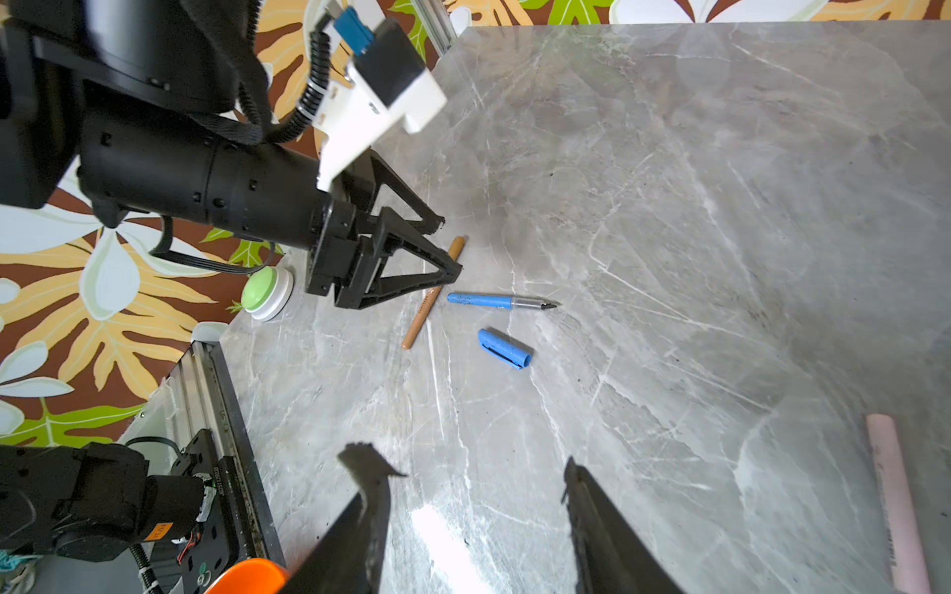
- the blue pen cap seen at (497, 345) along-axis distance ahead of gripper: 0.200m
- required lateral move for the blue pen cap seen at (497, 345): right
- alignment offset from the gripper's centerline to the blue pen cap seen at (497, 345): 0.024m right; 0.094m down
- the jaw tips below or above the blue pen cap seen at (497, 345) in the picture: below
